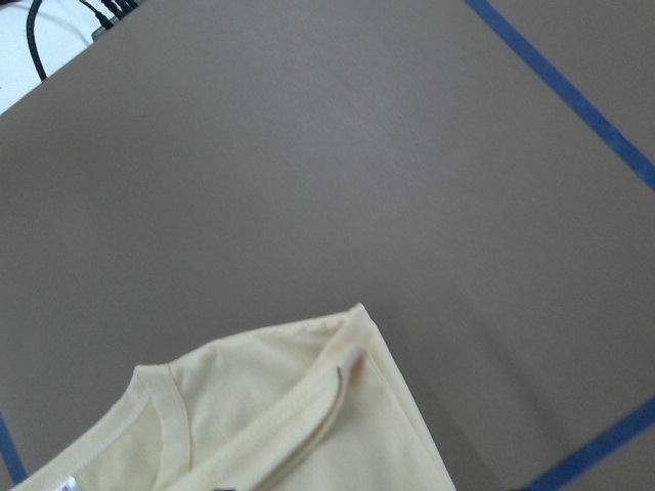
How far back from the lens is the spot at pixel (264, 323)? 27.6 cm
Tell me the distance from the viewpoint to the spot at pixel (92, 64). 34.4 cm
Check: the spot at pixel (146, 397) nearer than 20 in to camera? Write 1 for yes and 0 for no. 1
